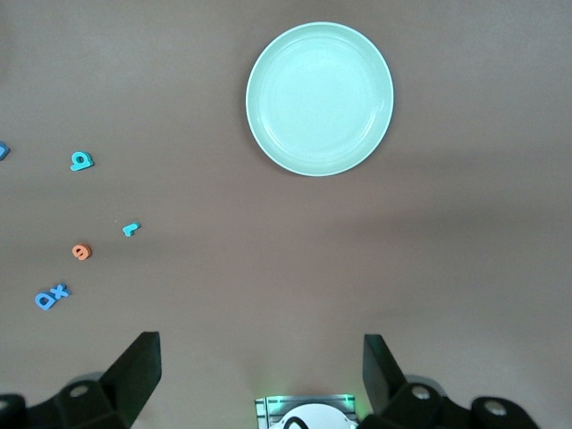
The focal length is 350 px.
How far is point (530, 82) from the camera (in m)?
0.475
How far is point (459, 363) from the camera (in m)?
0.642
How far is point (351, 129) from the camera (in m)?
0.495
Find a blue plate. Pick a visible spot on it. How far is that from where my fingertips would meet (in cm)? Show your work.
Where the fingertips would meet: pixel (265, 341), depth ≈ 16.4 cm
Blue plate: pixel (320, 87), depth ≈ 47.6 cm
Forward = object depth − fingertip depth = 47.6 − 16.4 = 31.2 cm
Right of the fingertips ≈ 5.5 cm
Down from the fingertips ≈ -23.7 cm
Total distance = √(forward² + right² + down²) = √(31.2² + 5.5² + (-23.7)²) = 39.6 cm
